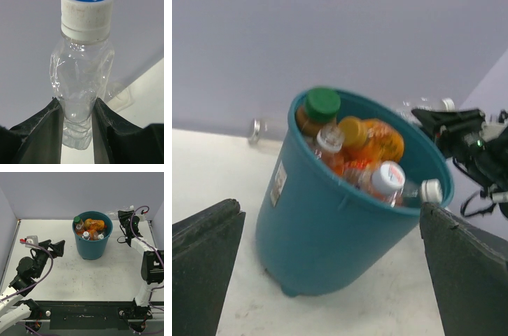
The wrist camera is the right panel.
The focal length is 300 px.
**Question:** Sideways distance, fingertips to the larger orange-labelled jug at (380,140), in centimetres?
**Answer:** 5.8cm to the right

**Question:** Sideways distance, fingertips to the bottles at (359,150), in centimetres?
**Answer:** 2.9cm to the right

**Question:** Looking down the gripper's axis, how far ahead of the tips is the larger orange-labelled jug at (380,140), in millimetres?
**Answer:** About 215mm

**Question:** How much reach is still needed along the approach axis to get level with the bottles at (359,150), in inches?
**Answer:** About 7.6in

